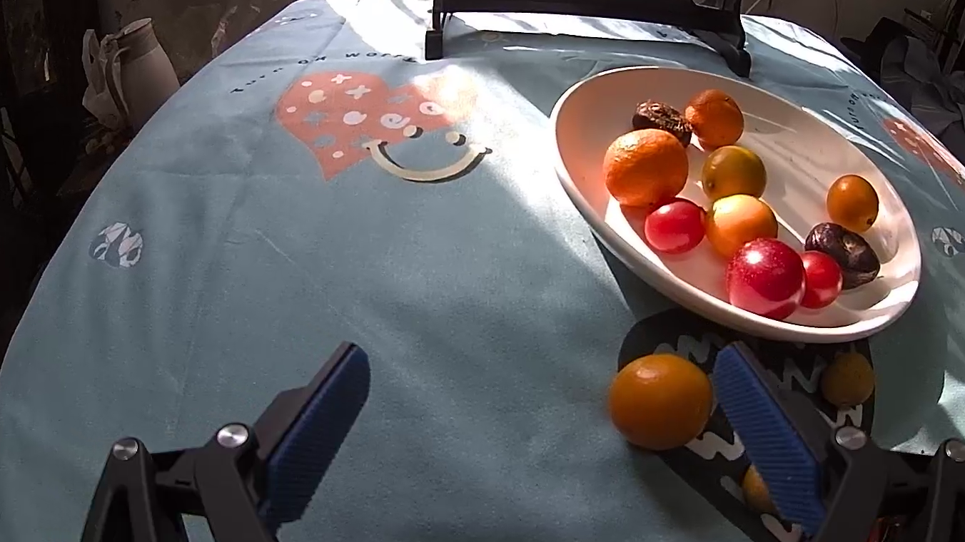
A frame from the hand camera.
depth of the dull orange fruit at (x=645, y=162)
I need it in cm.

21.4 centimeters or so.

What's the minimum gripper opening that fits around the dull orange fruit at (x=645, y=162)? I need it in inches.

Best guess: 1.8 inches.

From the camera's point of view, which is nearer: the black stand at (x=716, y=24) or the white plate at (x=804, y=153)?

Should be the white plate.

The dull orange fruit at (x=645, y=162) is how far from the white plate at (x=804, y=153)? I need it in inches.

Looks like 7.6 inches.

